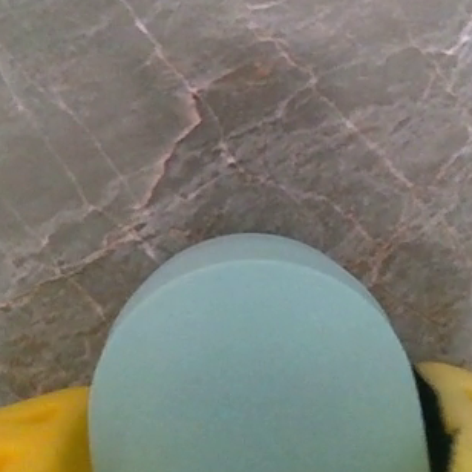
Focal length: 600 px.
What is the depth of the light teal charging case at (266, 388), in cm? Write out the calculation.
True size ≈ 3.7 cm
Endpoints: (92, 388), (414, 388)
Apparent size = 414 − 92 = 322 px
Depth = focal length × true size / apparent size = 600 × 3.7 / 322 = 6.9 cm
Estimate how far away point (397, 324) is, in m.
0.095
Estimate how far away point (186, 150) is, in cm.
9.1
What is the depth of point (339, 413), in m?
0.069
